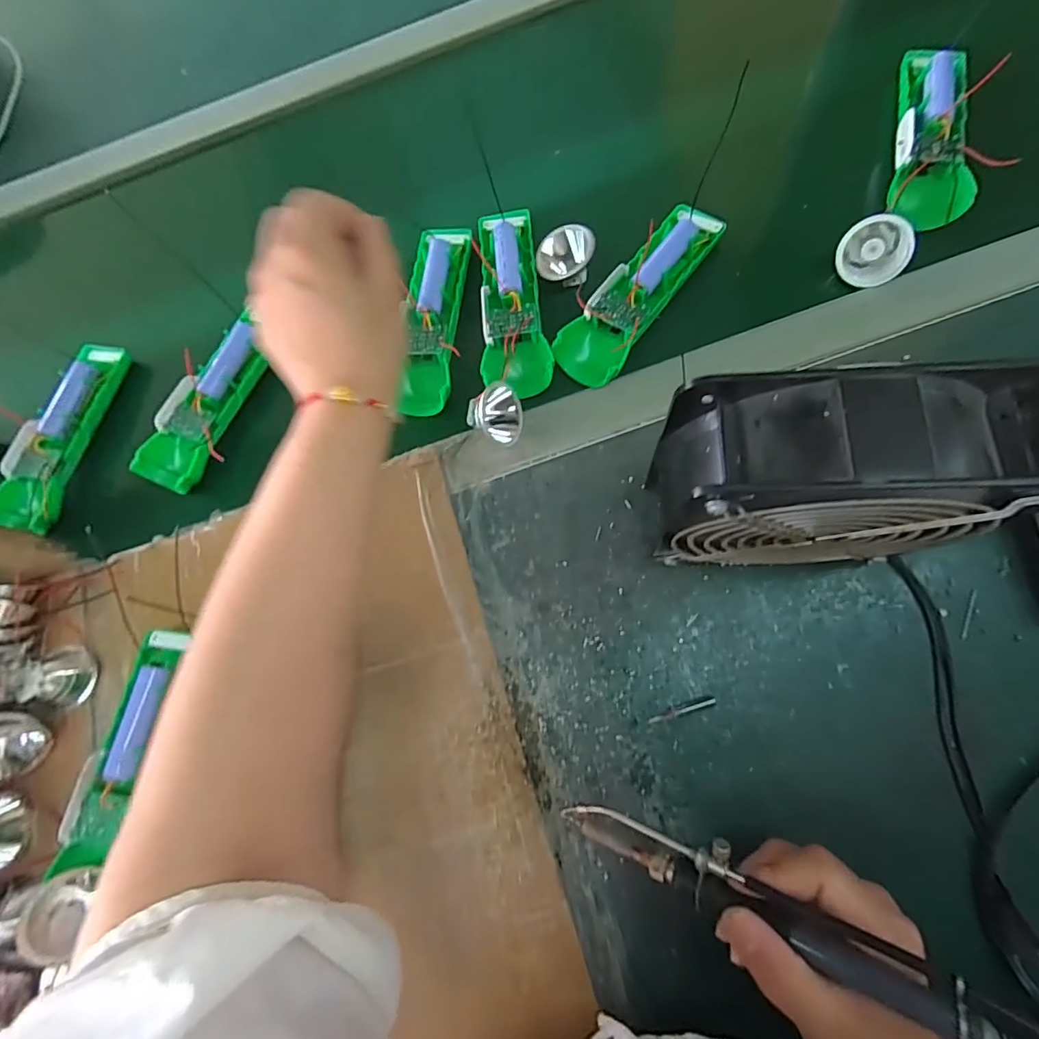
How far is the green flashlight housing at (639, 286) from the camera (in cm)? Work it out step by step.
Edges: (696, 209), (570, 378)
Real size ≈ 15.6 cm
Size in the image = √((696 − 570)² + (378 − 209)²) = 211 px
Focal length ≈ 510 px
Depth = focal length × real size / size in the image = 510 × 15.6 / 211 = 37.7 cm
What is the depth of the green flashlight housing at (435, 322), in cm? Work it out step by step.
Edges: (445, 229), (417, 417)
Real size ≈ 14.7 cm
Size in the image = √((445 − 417)² + (417 − 229)²) = 190 px
Depth = focal length × real size / size in the image = 510 × 14.7 / 190 = 39.5 cm
